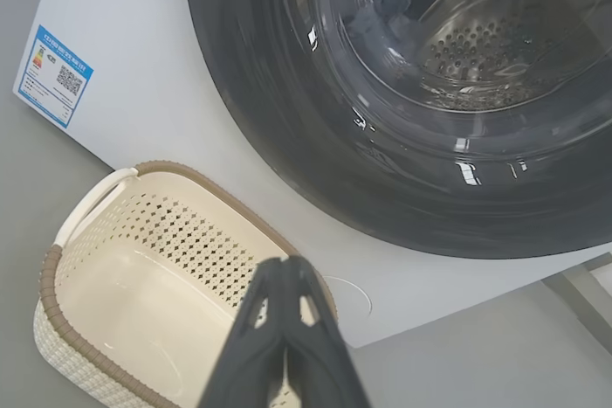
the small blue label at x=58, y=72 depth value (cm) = 44.0
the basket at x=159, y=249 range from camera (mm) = 511
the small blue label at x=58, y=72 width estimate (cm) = 6.8
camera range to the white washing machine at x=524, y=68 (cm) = 36.2
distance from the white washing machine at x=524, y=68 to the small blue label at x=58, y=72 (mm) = 451
